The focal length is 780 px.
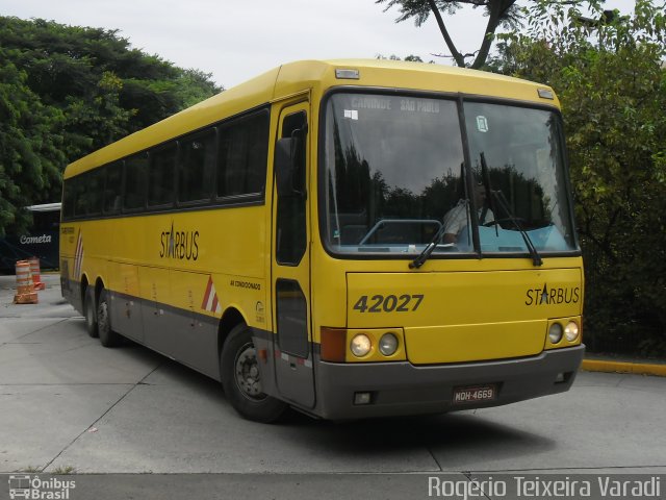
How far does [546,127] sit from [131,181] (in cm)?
639

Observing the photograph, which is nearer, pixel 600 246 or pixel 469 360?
pixel 469 360

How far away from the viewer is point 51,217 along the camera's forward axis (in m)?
37.0

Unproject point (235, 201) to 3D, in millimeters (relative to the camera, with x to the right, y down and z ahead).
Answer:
(-927, -461, 7453)

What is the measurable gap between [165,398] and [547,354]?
4329 millimetres

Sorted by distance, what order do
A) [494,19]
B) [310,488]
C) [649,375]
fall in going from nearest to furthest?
1. [310,488]
2. [649,375]
3. [494,19]

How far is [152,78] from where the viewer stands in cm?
4038

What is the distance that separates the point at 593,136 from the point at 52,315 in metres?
12.6

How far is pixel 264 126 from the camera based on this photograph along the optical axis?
23.0 ft

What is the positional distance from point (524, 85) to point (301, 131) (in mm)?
2088

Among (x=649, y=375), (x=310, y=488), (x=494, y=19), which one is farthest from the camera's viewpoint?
(x=494, y=19)

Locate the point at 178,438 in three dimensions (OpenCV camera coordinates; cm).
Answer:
(-138, 167, 697)

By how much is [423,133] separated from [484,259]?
3.59 ft

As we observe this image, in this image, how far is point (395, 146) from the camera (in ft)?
19.8

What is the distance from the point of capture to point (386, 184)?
5.95 meters

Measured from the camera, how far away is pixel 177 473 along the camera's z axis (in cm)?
591

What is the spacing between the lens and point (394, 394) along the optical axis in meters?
5.76

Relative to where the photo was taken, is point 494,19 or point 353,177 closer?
point 353,177

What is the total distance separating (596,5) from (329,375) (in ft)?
29.5

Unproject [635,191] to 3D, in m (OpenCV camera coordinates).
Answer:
(4.38, -0.85, 11.34)

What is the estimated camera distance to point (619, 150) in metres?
11.1

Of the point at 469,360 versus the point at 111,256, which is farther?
the point at 111,256

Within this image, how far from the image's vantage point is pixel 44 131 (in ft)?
89.5
